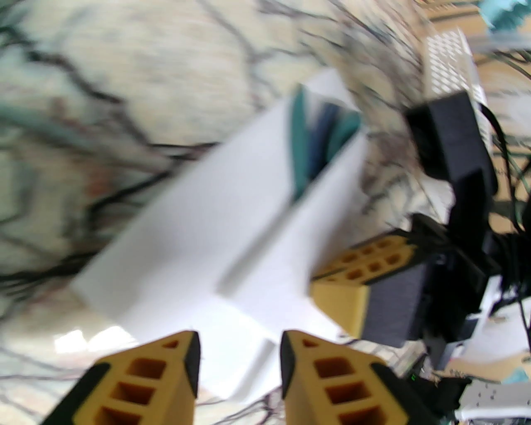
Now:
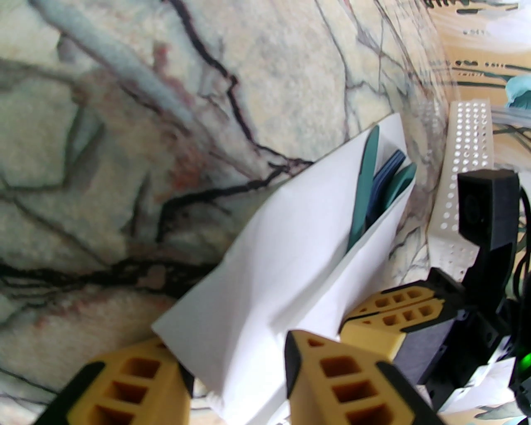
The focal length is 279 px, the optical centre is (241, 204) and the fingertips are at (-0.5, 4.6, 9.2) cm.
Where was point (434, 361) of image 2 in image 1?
[420, 314]
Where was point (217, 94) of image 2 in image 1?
[104, 118]
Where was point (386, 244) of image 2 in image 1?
[343, 198]
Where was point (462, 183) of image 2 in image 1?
[410, 118]
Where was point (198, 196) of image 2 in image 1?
[111, 198]
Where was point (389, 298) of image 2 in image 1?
[357, 253]
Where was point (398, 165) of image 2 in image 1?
[332, 118]
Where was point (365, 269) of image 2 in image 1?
[318, 228]
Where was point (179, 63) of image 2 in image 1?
[73, 107]
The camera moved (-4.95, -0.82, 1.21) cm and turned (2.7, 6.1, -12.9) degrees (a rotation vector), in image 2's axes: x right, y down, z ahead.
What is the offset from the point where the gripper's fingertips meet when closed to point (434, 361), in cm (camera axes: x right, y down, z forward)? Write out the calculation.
Same point in image 1: (420, 314)
Lens distortion: too large to triangulate
Estimated depth ≈ 11.4 cm
Right of the camera ≈ 12.0 cm
Down from the camera ≈ 9.7 cm
From the fingertips = (right, down, depth) - fingertips = (12.0, 9.7, 11.4) - (-0.5, 4.6, 9.2) = (12.5, 5.1, 2.2) cm
If I closed now, would that point be between the fingertips? no
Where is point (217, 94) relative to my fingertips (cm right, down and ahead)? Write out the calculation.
Same point in image 1: (104, 118)
Lens distortion: too large to triangulate
Estimated depth ≈ 8.5 cm
Right of the camera ≈ -0.8 cm
Down from the camera ≈ -3.5 cm
From the fingertips = (right, down, depth) - fingertips = (-0.8, -3.5, 8.5) - (-0.5, 4.6, 9.2) = (-0.3, -8.1, -0.7) cm
If I closed now, would that point be between the fingertips? no
